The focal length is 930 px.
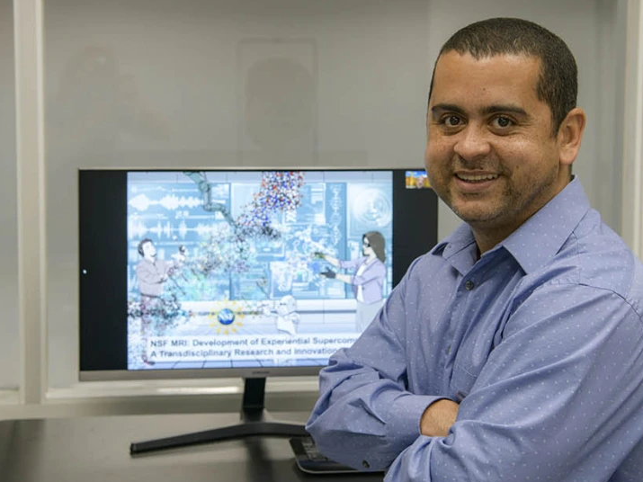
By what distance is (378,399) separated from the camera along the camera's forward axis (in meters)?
1.51

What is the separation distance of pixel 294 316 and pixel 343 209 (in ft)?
0.93

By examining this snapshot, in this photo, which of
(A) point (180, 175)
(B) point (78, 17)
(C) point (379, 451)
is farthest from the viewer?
(B) point (78, 17)

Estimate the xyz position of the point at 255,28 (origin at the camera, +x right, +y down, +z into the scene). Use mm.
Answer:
(-192, -622, 2688)

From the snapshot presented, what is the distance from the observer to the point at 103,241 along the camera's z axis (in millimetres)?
2145

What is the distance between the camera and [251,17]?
2686mm

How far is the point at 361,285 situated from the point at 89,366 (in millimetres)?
678

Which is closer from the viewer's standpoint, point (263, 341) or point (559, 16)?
point (263, 341)

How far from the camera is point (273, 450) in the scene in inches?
82.1

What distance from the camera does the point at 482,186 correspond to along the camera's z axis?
138 cm

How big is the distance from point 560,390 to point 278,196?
3.65 feet

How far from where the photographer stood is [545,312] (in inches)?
49.6

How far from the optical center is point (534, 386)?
4.04ft

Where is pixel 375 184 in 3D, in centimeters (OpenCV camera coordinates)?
(13, -14, 224)

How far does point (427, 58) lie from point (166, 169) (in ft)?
3.24

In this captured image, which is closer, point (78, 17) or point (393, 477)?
point (393, 477)

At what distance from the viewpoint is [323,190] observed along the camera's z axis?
87.6 inches

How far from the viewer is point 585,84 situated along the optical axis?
2819 mm

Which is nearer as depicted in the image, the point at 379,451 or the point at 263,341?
the point at 379,451

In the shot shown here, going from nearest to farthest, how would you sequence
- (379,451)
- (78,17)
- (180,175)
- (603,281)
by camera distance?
(603,281) → (379,451) → (180,175) → (78,17)

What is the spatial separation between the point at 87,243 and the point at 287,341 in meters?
0.53

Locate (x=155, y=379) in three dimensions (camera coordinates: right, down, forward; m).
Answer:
(-0.39, 0.32, 2.16)

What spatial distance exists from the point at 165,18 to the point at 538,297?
169 cm
